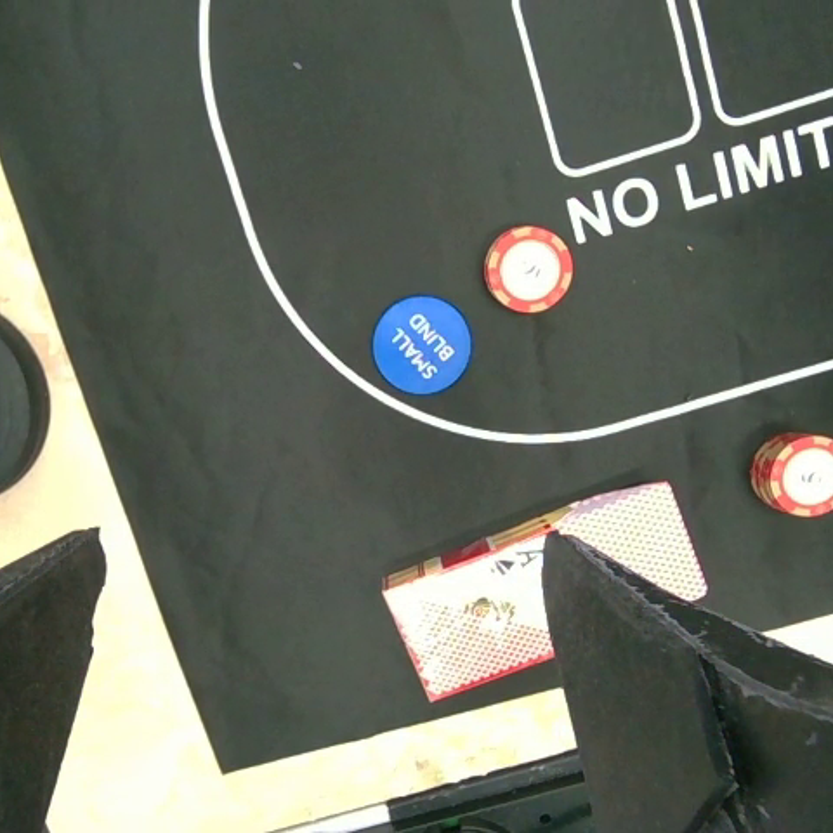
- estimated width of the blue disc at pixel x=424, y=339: 5 cm
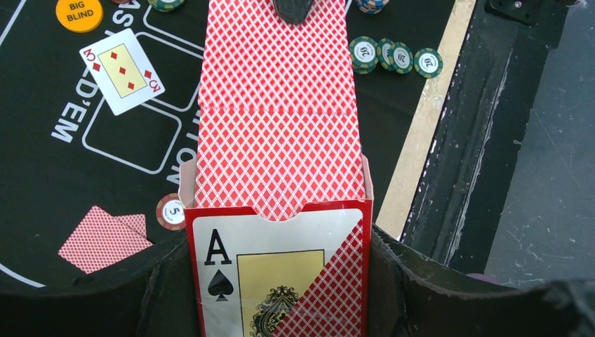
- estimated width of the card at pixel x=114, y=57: 6 cm
